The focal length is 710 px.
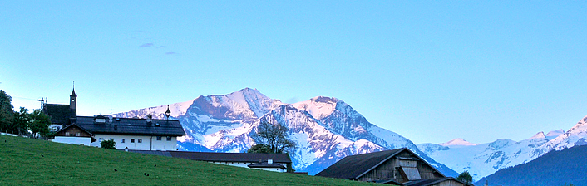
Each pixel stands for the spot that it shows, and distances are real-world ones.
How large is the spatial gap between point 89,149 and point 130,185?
23.7 m

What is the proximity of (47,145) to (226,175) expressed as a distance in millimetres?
19817

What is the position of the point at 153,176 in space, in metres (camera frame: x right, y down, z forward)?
(-10.06, 6.01, 51.43)

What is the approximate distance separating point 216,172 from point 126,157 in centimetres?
1002

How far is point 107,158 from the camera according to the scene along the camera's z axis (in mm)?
61652

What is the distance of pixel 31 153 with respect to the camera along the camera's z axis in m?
57.8

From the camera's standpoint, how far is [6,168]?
161ft

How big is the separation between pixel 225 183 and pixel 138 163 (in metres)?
12.9

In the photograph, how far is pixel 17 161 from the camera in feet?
173

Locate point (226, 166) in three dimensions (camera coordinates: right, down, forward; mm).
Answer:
(-6177, 6806, 65917)

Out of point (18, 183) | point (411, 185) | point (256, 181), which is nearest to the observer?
point (18, 183)

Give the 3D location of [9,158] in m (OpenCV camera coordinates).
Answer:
(-21.22, 4.89, 53.94)

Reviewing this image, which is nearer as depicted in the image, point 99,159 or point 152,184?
point 152,184

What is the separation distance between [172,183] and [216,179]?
185 inches

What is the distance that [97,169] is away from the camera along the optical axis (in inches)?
2059

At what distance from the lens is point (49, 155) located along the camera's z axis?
189 feet

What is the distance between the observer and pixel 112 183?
151 ft

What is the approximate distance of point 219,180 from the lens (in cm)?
5188

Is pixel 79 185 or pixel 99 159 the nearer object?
pixel 79 185

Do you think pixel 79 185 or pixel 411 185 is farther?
pixel 411 185

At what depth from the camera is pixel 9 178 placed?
45146mm

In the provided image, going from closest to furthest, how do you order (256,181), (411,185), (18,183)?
(18,183), (256,181), (411,185)

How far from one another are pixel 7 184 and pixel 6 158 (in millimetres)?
12246
